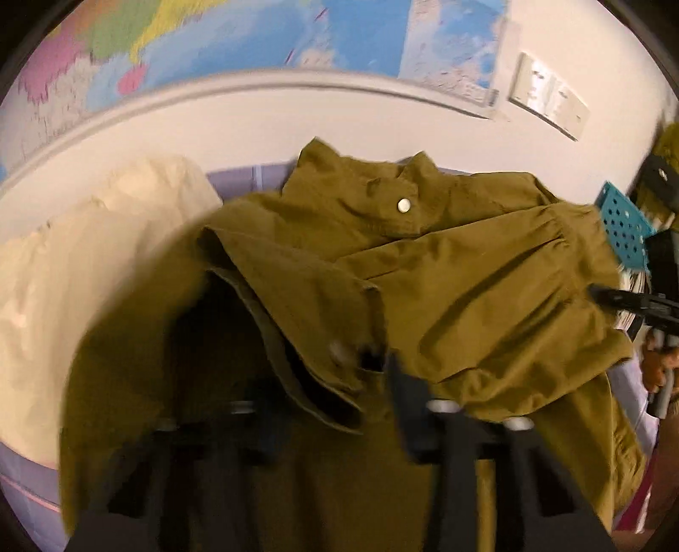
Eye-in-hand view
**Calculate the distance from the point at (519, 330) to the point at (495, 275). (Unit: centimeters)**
5.5 centimetres

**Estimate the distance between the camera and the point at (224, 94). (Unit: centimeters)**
18.6 centimetres

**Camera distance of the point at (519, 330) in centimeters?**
19.0 centimetres

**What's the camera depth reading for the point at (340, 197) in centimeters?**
22.9 centimetres

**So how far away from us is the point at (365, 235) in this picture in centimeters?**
23.4 centimetres

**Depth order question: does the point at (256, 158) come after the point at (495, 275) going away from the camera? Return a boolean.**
true

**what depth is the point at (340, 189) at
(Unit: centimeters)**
22.9 centimetres

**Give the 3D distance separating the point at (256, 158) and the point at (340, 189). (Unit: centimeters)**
11.0 centimetres

